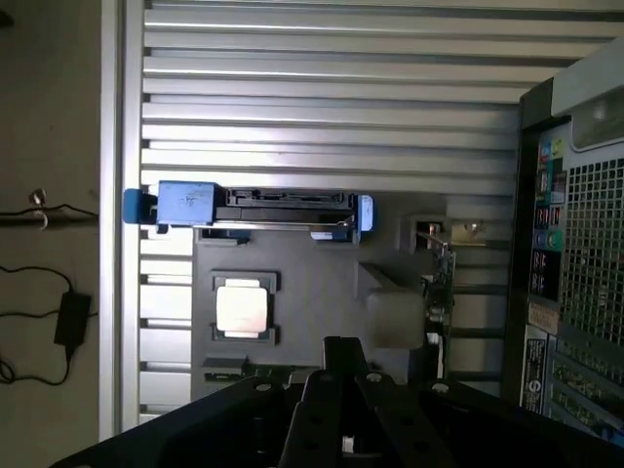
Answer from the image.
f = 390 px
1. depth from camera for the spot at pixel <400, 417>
The depth is 86 mm.
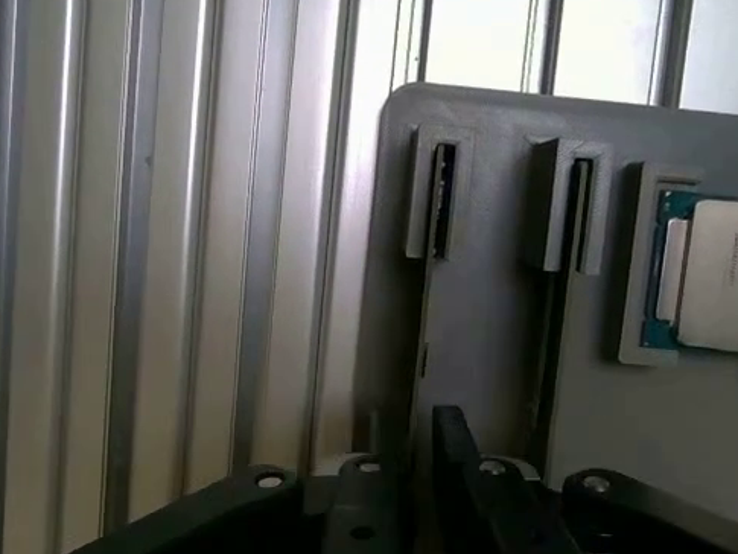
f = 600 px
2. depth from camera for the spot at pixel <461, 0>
The depth is 176 mm.
